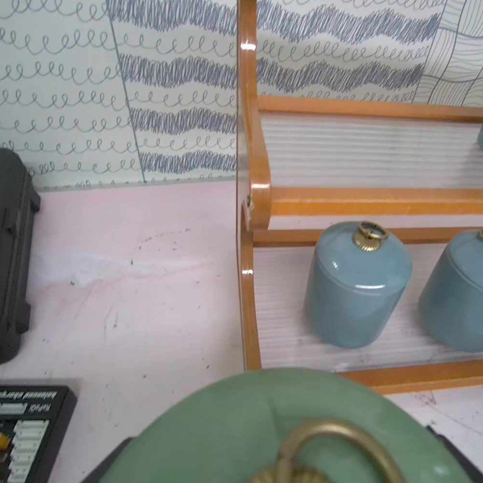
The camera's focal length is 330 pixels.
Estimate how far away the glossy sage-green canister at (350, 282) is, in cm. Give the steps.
Physical size ≈ 6.9 cm
Endpoints: (311, 265), (396, 303)
Size in pixels = √((396 − 311)² + (303 − 265)²) = 93 px
Distance = focal length × physical size / size in pixels = 330 × 6.9 / 93 = 24.5 cm
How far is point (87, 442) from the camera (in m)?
0.232
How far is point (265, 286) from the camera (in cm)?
33.9
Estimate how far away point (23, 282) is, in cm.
29.6
